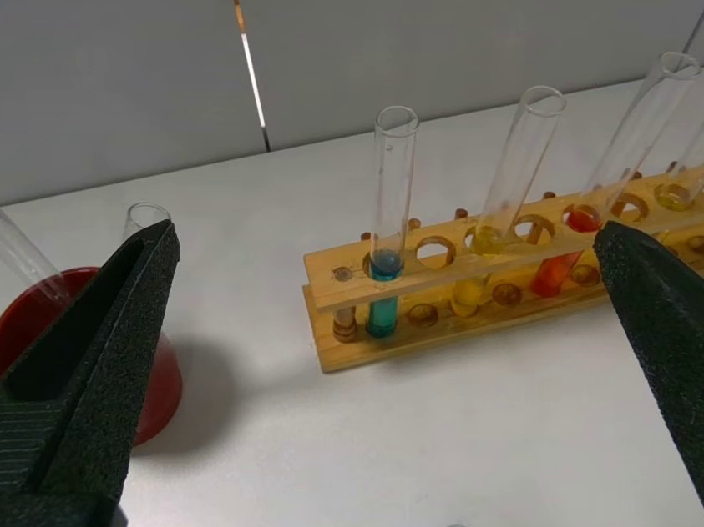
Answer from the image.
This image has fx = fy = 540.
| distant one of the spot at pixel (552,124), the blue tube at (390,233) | blue tube at (390,233) |
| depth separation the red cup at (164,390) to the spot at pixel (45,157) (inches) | 5 |
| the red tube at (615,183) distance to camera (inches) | 11 |
